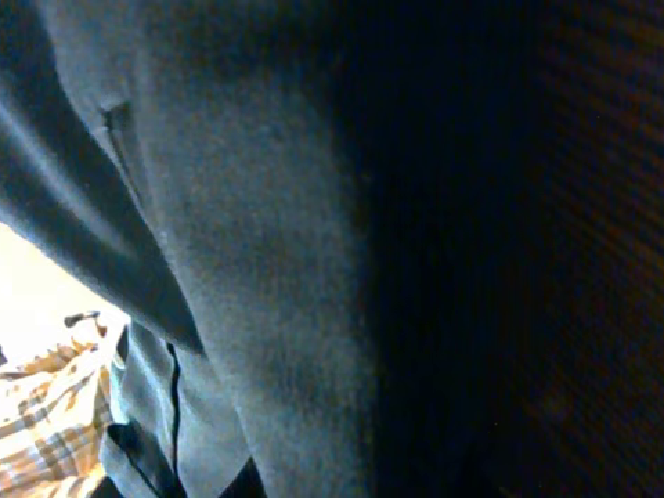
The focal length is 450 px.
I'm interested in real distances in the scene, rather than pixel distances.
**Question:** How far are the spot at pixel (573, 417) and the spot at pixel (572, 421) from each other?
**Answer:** 0.1 cm

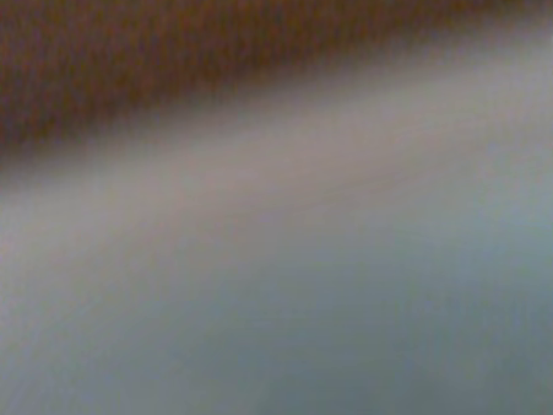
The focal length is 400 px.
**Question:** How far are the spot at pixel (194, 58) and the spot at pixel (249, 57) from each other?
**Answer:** 1.7 cm

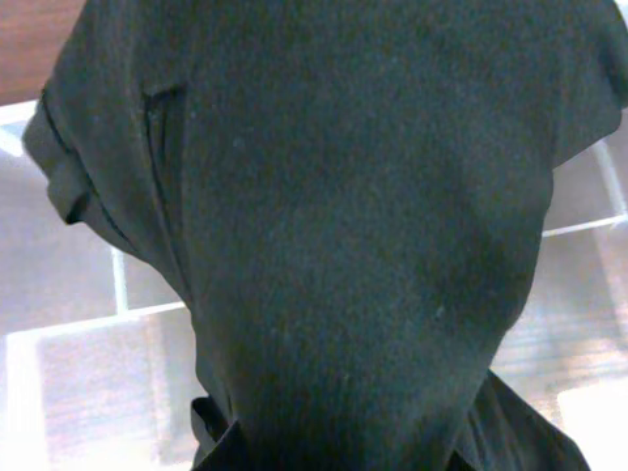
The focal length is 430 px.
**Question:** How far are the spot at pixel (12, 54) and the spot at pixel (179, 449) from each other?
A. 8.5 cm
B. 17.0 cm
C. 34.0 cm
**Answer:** C. 34.0 cm

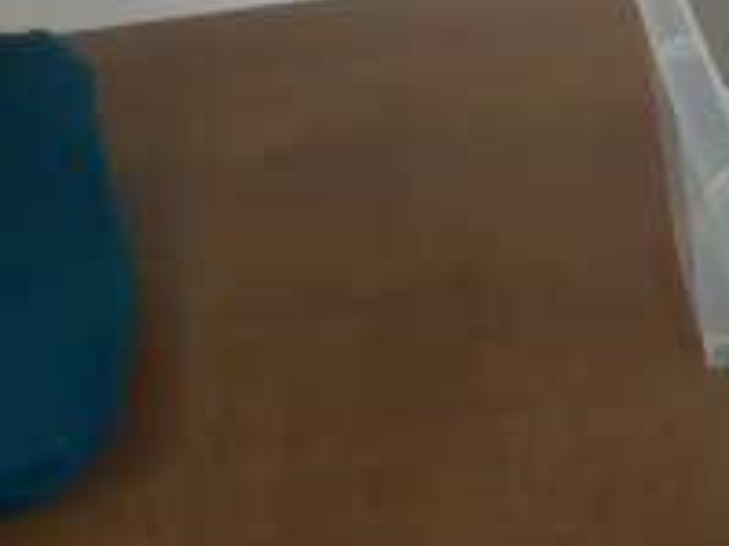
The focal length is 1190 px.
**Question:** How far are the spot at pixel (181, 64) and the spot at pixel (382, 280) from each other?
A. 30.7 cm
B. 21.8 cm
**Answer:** B. 21.8 cm

